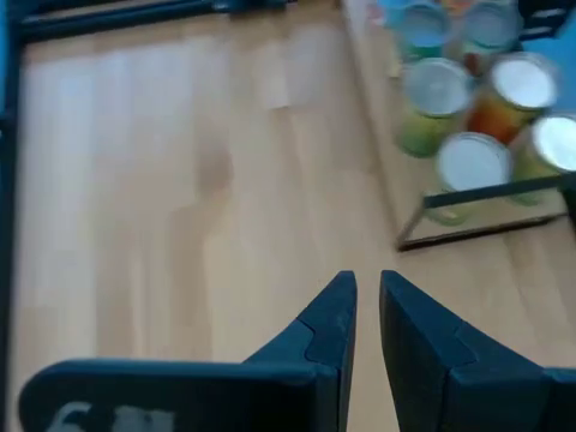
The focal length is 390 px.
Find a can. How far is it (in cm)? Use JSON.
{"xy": [520, 91], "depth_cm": 39.4}
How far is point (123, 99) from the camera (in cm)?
56.1
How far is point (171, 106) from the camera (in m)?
0.556
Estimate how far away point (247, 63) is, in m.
0.577
